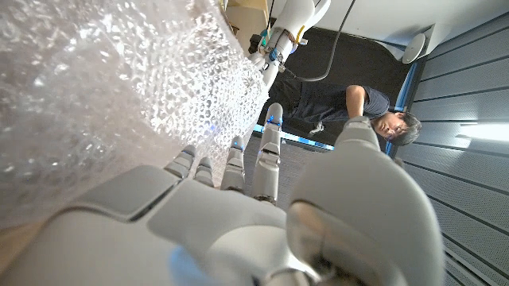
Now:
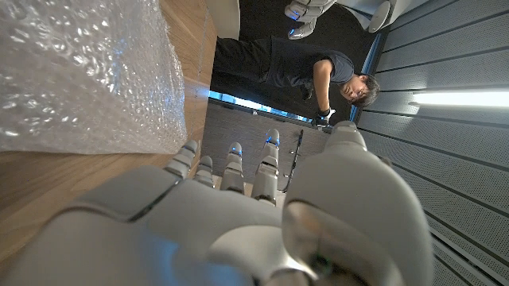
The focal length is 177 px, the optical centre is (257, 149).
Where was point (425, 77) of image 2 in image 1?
[475, 107]
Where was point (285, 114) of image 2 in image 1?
[313, 142]
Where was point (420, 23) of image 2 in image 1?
[463, 51]
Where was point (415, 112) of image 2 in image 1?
[465, 145]
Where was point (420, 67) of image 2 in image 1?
[467, 96]
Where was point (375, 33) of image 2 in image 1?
[410, 64]
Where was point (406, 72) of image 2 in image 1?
[450, 102]
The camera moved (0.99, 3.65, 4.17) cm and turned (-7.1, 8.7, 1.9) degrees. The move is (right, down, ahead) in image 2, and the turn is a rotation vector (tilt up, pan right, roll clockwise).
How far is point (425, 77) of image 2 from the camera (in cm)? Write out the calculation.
Same point in image 1: (475, 107)
Lens distortion: small, but non-square pixels can throw off triangulation
Depth: about 144.8 cm
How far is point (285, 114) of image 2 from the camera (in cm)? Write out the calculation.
Same point in image 1: (313, 142)
Lens distortion: small
Without the rotation = (313, 142) rotated by (7.1, -8.7, -1.9) degrees = (284, 119)
Shift in y = 119 - 114 = 5 px, too small to triangulate
Depth: about 203.4 cm
